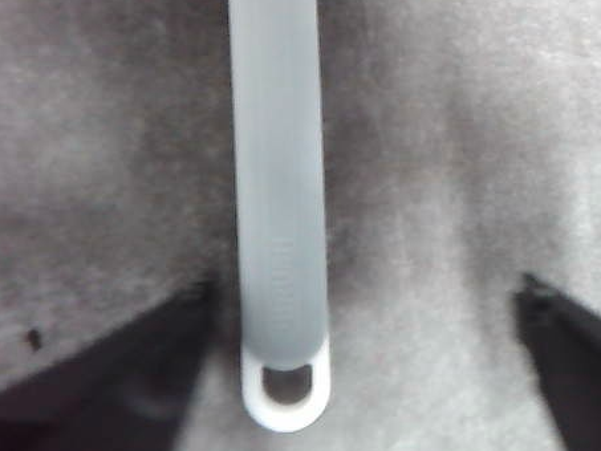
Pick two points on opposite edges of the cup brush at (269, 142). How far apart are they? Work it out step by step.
Actual size ≈ 1.9 cm
Edges: (233, 144), (322, 141)
Apparent size = √((322 − 233)² + (144 − 141)²) = 89 px
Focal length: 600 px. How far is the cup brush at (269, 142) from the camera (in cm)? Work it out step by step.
Depth = focal length × actual size ÷ apparent size = 600 × 1.9 ÷ 89 = 12.8 cm
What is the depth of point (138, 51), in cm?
13.7
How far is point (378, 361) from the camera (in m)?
0.143
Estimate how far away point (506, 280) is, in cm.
15.4
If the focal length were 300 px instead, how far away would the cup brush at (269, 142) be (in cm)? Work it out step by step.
Depth = focal length × actual size ÷ apparent size = 300 × 1.9 ÷ 89 = 6.4 cm
